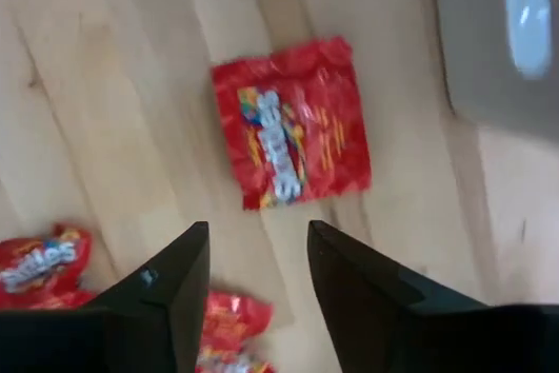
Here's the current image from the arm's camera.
gripper-frame in-plane gripper move to the red candy packet near (286, 93) = 1.6 cm right and 3.6 cm up
jaw tips to the red candy packet near (286, 93) forward along the approach axis = 8.6 cm
